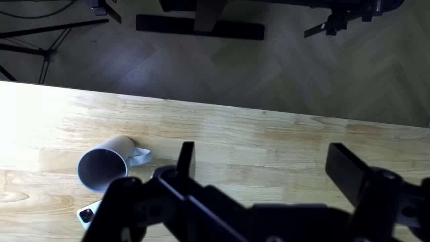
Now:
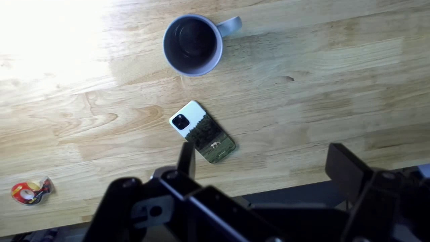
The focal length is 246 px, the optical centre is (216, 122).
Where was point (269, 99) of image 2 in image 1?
hidden
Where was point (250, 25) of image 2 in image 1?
[167, 151]
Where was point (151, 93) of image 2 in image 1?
[68, 184]
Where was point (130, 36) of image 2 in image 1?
[65, 135]
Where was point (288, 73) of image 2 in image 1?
hidden
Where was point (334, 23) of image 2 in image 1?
[233, 166]
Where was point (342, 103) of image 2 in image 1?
hidden
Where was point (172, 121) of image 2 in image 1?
[79, 212]
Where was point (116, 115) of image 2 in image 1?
[27, 196]
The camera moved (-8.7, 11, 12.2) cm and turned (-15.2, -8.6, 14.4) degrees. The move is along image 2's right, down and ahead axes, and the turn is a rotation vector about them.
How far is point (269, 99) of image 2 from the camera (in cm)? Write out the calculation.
Match in image 1: hidden, so can't triangulate
Depth ≈ 51.9 cm
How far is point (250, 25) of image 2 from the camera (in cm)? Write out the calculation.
Match in image 1: (167, 151)
Lens distortion: small
Without the rotation = (167, 151) rotated by (15.2, 8.6, -14.4) degrees = (205, 92)
Shift in y = 92 - 25 = 67 px
Pixels from centre = 92 - 122 = -30 px
Depth = (focal length × move down - pixels from centre × move ahead) / shift = (246 × 11 - (-30) × 12.2) / 67 = (2706 - (-366)) / 67 = 3072 / 67 = 45.9 cm
